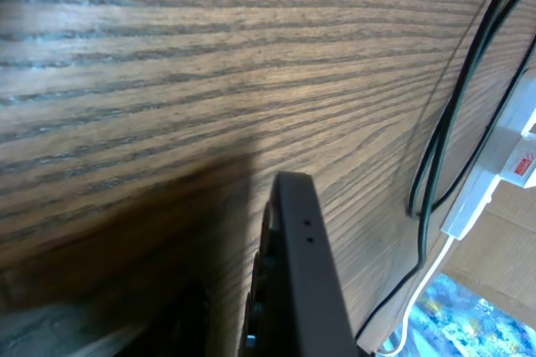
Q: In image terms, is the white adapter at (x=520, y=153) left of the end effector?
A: no
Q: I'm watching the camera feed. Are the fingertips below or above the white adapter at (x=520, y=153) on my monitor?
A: below
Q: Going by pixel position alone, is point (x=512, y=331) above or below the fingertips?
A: below
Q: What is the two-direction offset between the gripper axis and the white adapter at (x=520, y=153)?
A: 279 mm right, then 47 mm down
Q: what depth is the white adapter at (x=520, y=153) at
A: 325 mm
